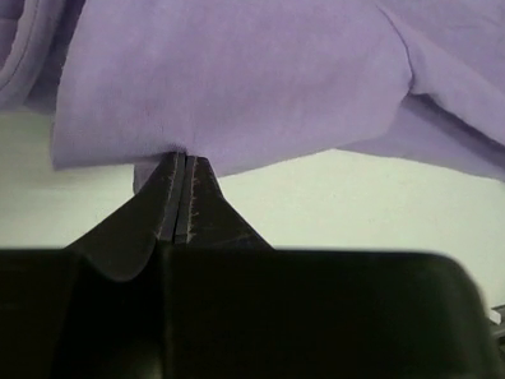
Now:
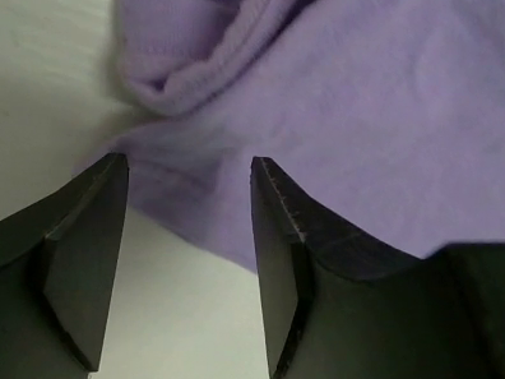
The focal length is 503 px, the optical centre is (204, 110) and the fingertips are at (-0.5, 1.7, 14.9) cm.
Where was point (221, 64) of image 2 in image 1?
[12, 70]
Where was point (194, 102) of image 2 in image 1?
[0, 103]
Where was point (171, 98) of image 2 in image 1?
out of view
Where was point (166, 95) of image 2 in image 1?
out of view
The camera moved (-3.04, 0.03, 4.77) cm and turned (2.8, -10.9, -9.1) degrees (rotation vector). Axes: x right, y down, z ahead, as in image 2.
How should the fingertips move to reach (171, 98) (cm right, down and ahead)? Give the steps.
Match in image 1: out of view, so can't triangulate
Depth by eye ≈ 14.5 cm
Right of the camera = (x - centre x) * depth / focal length = (171 - 204) * 14.5 / 503 = -1.0 cm
Down from the camera = (y - centre y) * depth / focal length = (98 - 110) * 14.5 / 503 = -0.3 cm
Offset = (right, down, depth) - fingertips = (-1.0, -0.3, 14.5) - (-0.5, 1.7, 14.9) = (-0.5, -2.0, -0.4) cm
Would closing now pinch that exact spot? maybe
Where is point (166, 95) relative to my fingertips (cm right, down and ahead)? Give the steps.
Match in image 1: out of view, so can't triangulate
Depth by eye ≈ 14.4 cm
Right of the camera = (x - centre x) * depth / focal length = (166 - 204) * 14.4 / 503 = -1.1 cm
Down from the camera = (y - centre y) * depth / focal length = (95 - 110) * 14.4 / 503 = -0.4 cm
Offset = (right, down, depth) - fingertips = (-1.1, -0.4, 14.4) - (-0.5, 1.7, 14.9) = (-0.6, -2.1, -0.5) cm
Would closing now pinch that exact spot? maybe
